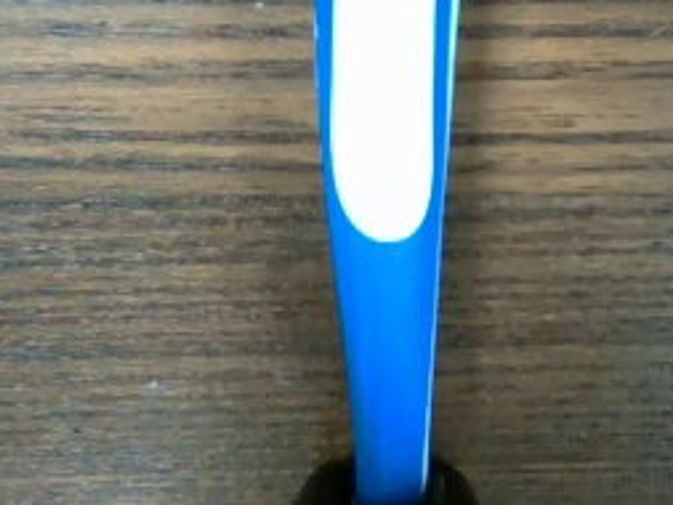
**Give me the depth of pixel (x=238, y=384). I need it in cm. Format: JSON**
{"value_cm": 9}

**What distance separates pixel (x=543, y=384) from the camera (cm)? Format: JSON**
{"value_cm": 9}

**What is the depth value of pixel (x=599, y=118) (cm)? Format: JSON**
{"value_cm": 7}

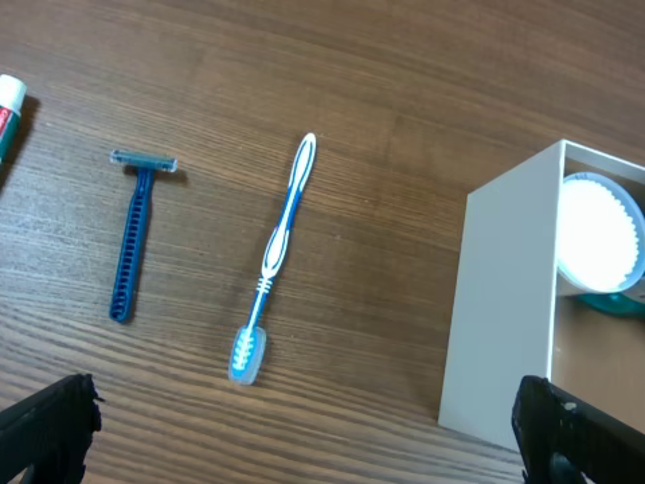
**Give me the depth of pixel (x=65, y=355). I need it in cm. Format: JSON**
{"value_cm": 26}

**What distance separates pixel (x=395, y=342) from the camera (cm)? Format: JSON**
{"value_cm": 32}

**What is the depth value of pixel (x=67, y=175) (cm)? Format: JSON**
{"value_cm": 29}

